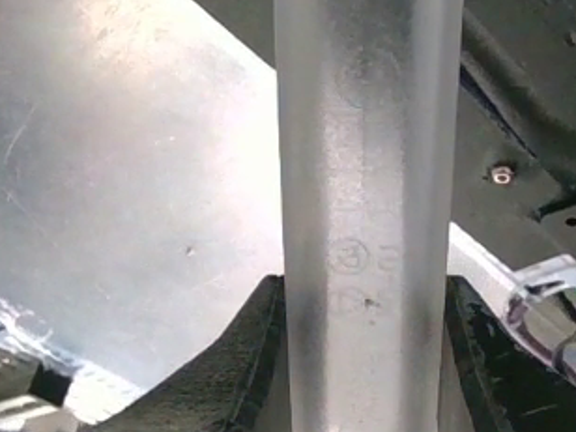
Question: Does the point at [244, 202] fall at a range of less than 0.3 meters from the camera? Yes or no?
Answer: No

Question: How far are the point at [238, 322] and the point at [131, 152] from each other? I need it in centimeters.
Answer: About 28.2 centimeters

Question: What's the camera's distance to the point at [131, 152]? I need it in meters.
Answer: About 0.386 meters

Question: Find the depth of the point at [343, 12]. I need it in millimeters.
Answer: About 98 millimeters

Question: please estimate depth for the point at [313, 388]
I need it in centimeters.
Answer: About 12.5 centimeters

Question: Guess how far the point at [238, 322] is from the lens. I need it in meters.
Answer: About 0.116 meters

